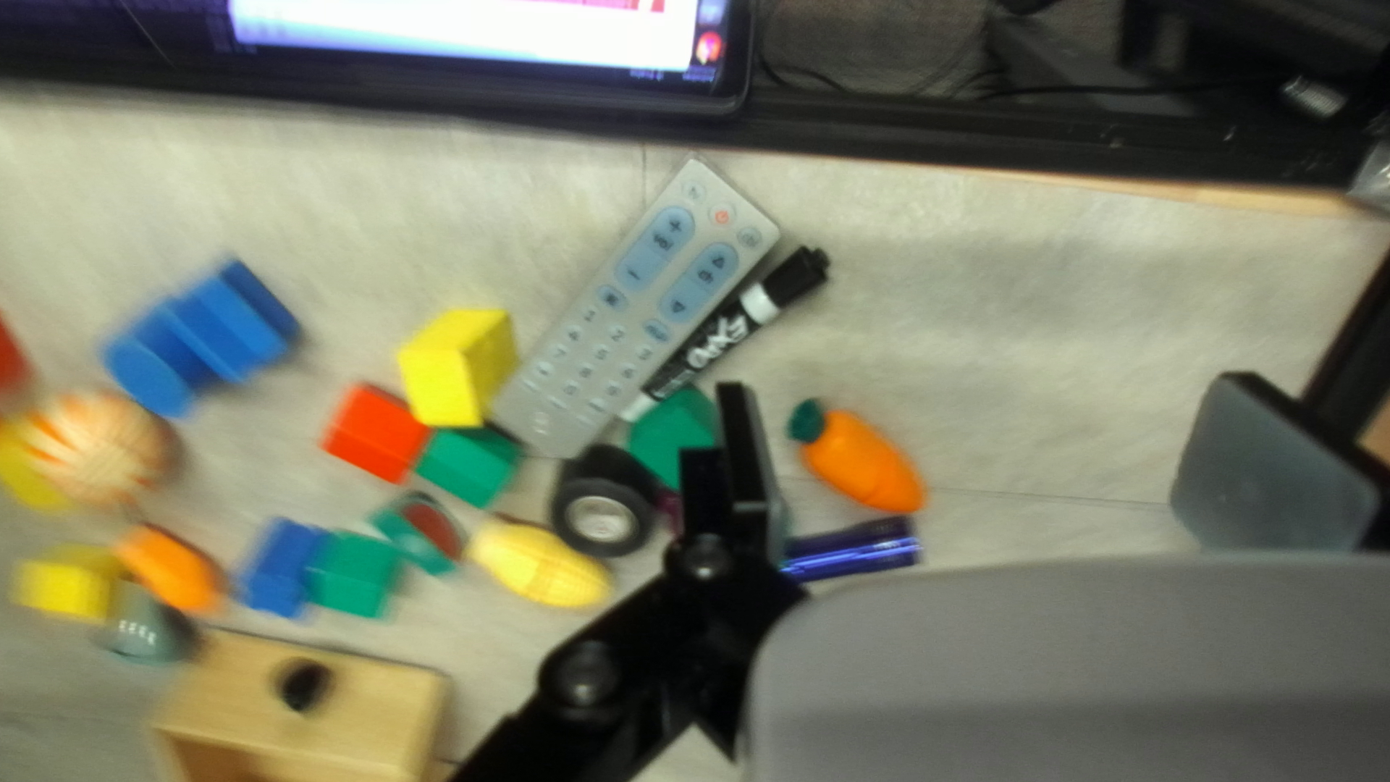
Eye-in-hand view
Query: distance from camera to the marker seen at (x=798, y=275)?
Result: 32.4cm
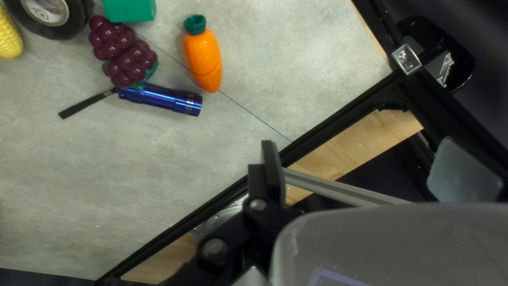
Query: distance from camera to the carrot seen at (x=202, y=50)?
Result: 26.6cm
